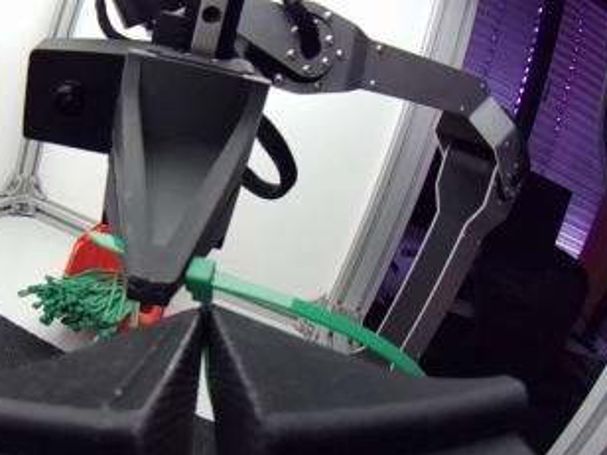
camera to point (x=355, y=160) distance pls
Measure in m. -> 0.820
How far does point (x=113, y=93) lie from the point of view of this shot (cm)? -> 16.7
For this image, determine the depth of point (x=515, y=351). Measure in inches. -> 51.0
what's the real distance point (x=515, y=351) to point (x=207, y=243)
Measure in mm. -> 1442
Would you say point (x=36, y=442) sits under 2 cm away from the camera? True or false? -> false
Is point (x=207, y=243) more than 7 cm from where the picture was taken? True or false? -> true
